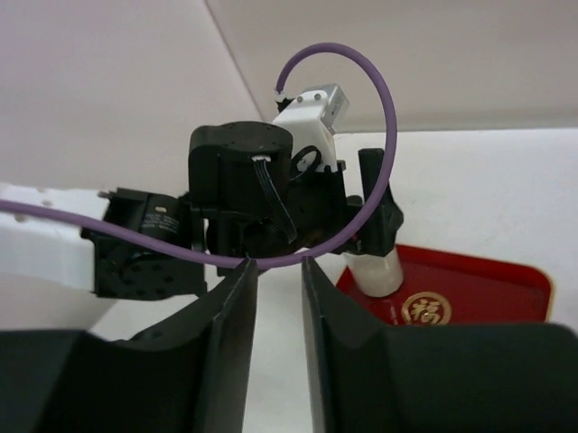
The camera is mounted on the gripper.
| left/right shift for the red tray seen at (448,288) | right: 0.20 m |
| tool tip to the red tray seen at (448,288) along axis | 0.13 m |
